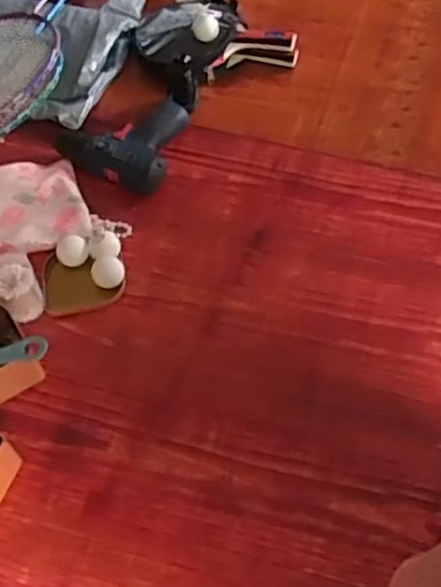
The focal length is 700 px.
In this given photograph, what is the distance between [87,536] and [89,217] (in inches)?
15.36

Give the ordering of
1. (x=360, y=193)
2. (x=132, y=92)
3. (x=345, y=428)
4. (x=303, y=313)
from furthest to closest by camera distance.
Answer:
(x=132, y=92), (x=360, y=193), (x=303, y=313), (x=345, y=428)

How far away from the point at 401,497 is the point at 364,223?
35.9 centimetres

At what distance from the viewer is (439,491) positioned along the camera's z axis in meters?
0.719

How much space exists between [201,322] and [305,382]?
0.468 ft

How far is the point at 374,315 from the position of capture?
32.69 inches

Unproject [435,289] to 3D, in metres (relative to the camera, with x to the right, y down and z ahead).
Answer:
(0.265, -0.005, 0.850)

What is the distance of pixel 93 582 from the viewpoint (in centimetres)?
68.5

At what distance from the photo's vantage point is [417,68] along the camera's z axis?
41.31 inches

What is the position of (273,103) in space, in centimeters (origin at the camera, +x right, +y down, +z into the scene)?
(8.0, -28.5, 103.0)

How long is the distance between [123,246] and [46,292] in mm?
116

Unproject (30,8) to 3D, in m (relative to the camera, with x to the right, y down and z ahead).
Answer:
(-0.297, -0.446, 1.083)

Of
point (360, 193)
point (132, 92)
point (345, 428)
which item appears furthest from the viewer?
point (132, 92)

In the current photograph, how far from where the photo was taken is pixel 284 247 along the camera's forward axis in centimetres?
89.8

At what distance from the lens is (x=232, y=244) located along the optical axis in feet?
2.942

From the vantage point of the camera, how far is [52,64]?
1.022 meters

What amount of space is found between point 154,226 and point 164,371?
0.215 m

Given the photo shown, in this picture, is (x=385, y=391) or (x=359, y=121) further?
(x=359, y=121)

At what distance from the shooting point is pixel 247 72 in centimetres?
104.6

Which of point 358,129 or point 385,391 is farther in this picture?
point 358,129

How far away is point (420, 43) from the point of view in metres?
1.079

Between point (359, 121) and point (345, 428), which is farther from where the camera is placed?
point (359, 121)

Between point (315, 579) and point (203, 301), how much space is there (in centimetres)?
33.5
